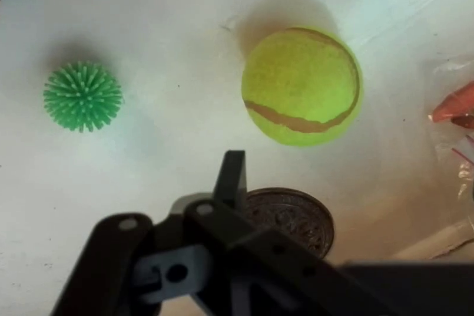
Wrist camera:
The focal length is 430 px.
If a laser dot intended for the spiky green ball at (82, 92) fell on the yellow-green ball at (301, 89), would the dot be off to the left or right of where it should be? right
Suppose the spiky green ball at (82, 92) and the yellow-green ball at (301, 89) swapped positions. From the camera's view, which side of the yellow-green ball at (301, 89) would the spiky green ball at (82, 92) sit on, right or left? right
